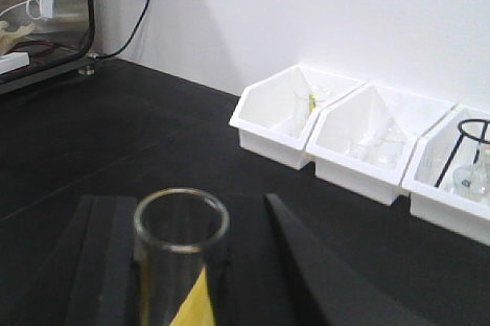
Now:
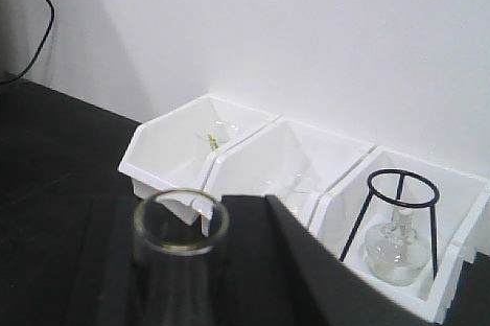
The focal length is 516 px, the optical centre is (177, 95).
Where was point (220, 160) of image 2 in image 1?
[325, 113]
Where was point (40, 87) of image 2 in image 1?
[130, 63]
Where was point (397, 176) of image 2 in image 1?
[482, 124]
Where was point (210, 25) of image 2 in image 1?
[303, 3]
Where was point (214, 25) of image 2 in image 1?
[307, 3]
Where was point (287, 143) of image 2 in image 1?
[374, 104]
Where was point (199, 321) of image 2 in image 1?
moved
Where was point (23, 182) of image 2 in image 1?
[142, 135]
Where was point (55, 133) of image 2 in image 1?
[156, 99]
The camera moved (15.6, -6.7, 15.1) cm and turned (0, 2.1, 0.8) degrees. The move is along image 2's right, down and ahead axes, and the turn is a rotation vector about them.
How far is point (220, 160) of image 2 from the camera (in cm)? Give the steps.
Match in image 1: (325, 113)
Lens distortion: small
Corrected for the turn = (325, 113) rotated by (0, -2.1, -0.8) degrees = (305, 111)
Shift in x = 305 − 220 = 85 px
Pixels from centre = 305 − 177 = 128 px
Depth = (focal length × move right − pixels from centre × move ahead) / shift = (516 × 15.6 − 128 × 15.1) / 85 = (8049.6 − 1932.8) / 85 = 6116.8 / 85 = 72.0 cm
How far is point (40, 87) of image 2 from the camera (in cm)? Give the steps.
Match in image 1: (130, 63)
Lens distortion: small
Corrected for the turn = (130, 63) rotated by (0, -2.1, -0.8) degrees = (110, 64)
Shift in x = 110 − 40 = 70 px
Pixels from centre = 110 − 177 = -67 px
Depth = (focal length × move right − pixels from centre × move ahead) / shift = (516 × 15.6 − (-67) × 15.1) / 70 = (8049.6 − (-1011.7)) / 70 = 9061.3 / 70 = 129.4 cm
